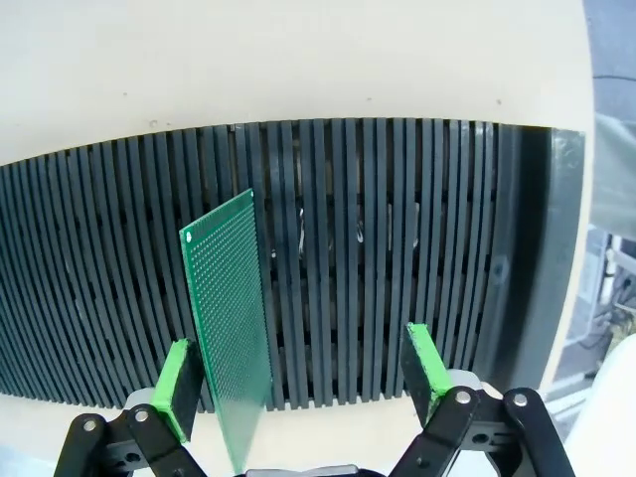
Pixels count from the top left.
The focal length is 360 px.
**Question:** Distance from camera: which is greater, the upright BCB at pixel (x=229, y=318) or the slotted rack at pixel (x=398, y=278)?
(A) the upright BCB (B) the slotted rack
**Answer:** B

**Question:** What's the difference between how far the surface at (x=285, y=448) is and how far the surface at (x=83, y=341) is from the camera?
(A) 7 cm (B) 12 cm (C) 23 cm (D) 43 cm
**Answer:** A

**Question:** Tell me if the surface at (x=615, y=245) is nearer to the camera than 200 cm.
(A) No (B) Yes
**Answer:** B

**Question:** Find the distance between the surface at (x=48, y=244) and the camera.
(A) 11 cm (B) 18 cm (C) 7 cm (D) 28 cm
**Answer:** B

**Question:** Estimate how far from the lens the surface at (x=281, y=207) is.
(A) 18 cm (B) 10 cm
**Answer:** A

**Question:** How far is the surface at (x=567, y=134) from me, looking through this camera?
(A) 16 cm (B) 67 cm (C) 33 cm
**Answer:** A

